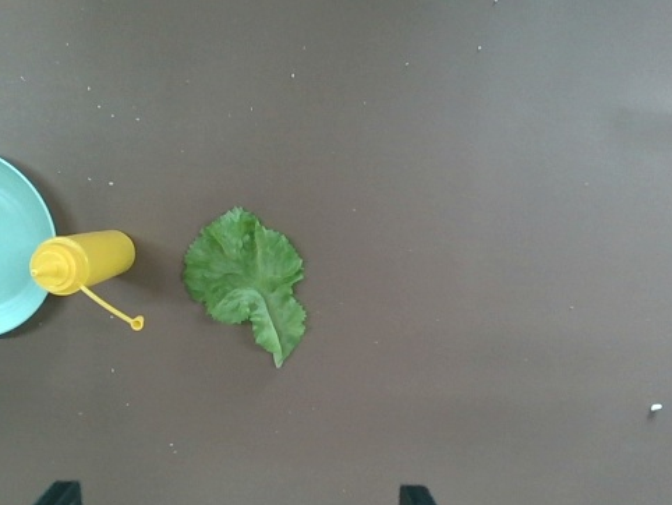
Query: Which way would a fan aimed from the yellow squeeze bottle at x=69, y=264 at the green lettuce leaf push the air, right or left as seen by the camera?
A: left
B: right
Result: B
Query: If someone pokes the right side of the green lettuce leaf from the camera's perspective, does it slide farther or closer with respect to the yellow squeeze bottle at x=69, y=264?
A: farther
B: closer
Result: B
